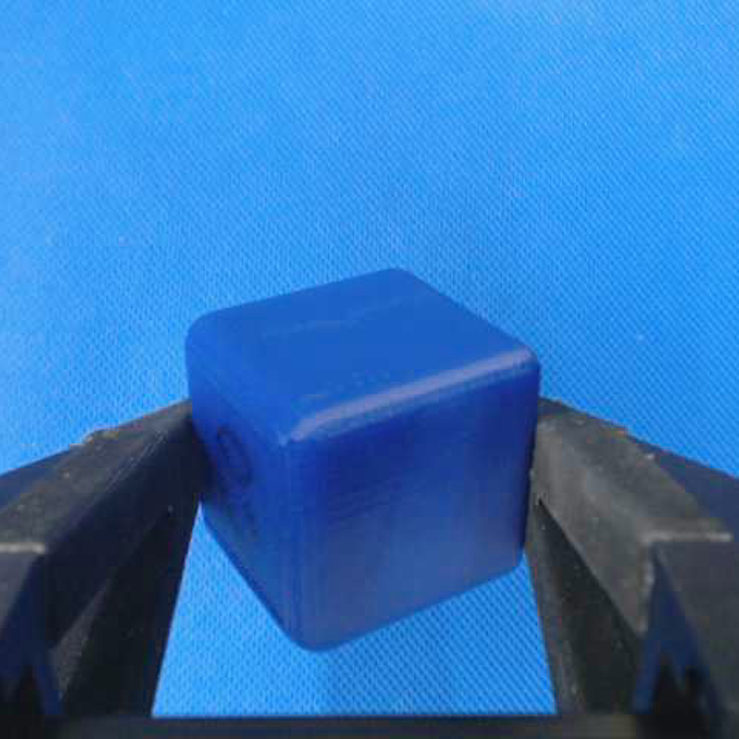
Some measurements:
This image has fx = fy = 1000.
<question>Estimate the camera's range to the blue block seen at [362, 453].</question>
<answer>around 12.3 cm</answer>
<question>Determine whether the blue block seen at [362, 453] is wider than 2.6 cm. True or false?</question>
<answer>true</answer>
